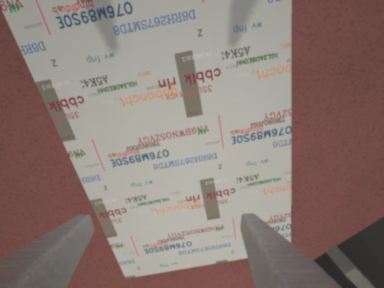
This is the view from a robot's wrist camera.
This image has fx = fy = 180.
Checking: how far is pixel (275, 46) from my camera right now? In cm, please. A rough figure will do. 14
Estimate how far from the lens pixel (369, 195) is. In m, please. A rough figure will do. 0.20
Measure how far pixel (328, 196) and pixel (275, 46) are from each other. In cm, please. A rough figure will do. 17
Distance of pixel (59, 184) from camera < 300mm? Yes
